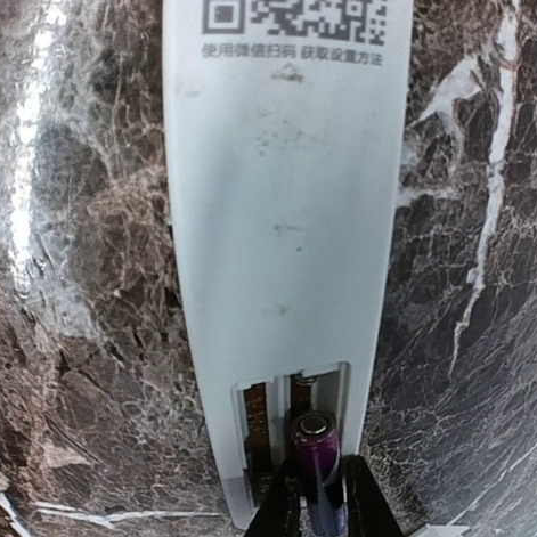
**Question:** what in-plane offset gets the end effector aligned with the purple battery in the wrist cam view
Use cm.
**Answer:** 0.2 centimetres to the left; 2.2 centimetres up.

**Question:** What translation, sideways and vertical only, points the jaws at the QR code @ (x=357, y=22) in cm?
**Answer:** 0.4 centimetres to the right; 9.9 centimetres up.

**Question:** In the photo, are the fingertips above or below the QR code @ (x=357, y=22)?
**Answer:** Below.

